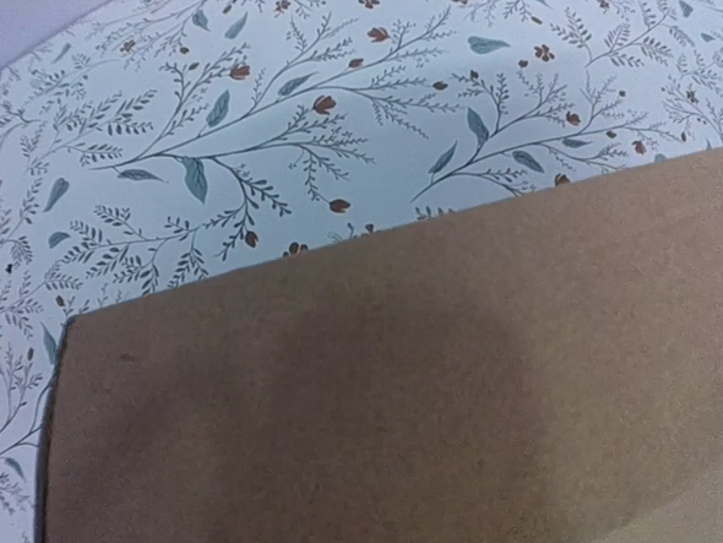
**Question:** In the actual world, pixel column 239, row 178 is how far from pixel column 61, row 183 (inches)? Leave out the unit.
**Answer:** 6.3

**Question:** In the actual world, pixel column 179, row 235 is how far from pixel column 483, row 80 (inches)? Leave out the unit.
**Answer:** 9.1

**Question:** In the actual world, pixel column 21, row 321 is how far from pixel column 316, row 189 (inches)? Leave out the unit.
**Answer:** 9.8

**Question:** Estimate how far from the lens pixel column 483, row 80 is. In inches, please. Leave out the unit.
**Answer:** 10.3

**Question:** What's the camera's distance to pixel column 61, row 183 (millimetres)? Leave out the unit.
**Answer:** 267

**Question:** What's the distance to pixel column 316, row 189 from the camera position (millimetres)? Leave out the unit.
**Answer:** 252

